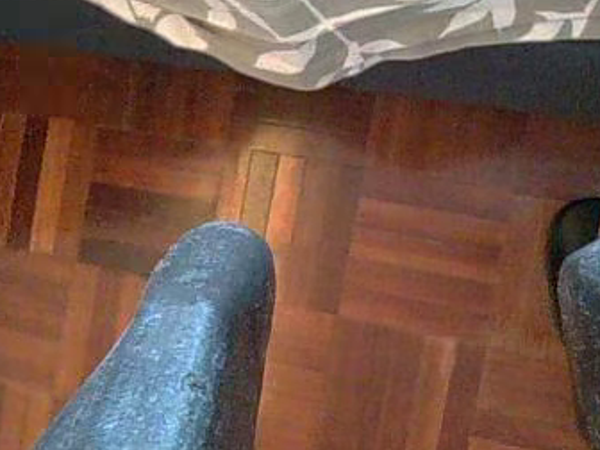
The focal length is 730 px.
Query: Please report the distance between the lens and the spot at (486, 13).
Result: ~0.327 m
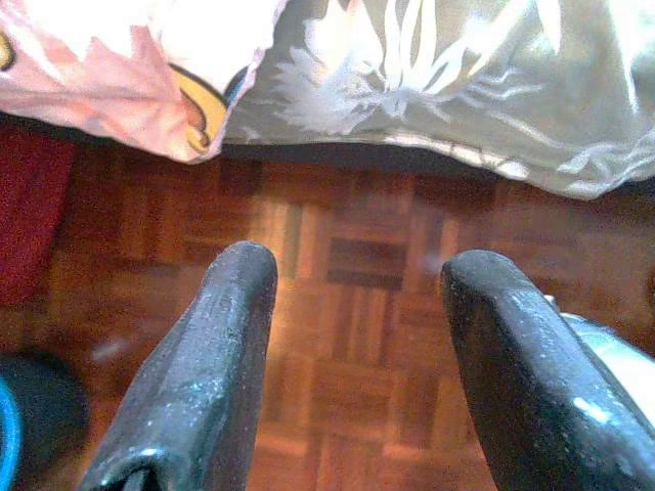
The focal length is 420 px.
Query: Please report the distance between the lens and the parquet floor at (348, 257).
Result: ~0.688 m
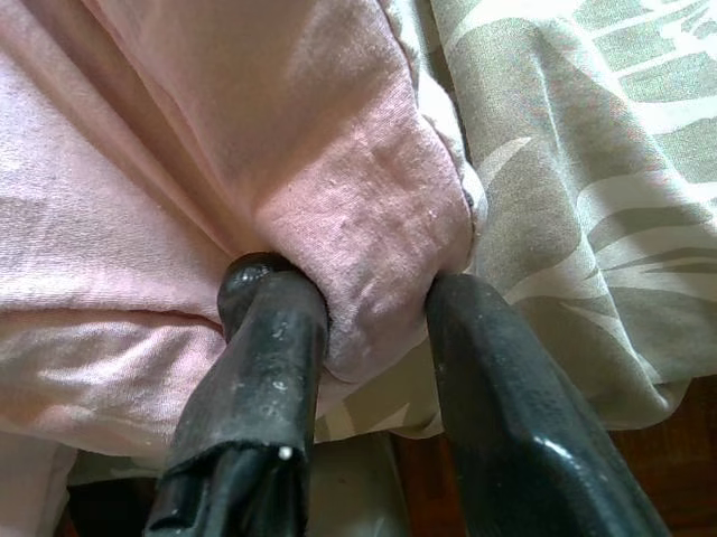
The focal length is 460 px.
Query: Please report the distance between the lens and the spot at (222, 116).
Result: ~0.080 m
